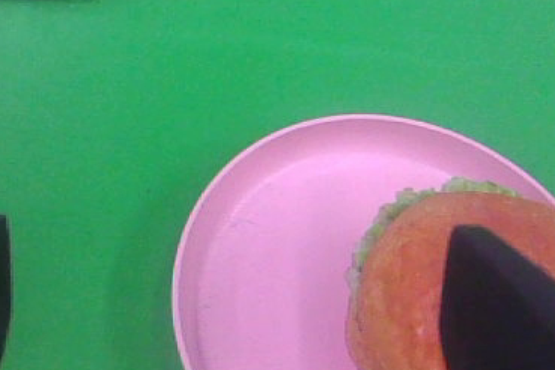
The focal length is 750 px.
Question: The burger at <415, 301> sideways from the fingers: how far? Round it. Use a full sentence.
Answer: The lateral offset of the burger at <415, 301> from the gripper fingertips is 3 inches right.

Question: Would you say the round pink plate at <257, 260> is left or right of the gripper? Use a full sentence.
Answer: With respect to the fingers, the round pink plate at <257, 260> is located on the right.

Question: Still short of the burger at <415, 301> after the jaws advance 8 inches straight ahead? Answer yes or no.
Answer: No.

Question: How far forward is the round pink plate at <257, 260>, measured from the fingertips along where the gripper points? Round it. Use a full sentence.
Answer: Along the gripper's pointing direction, the round pink plate at <257, 260> lies ahead of the fingertips by 8 inches.

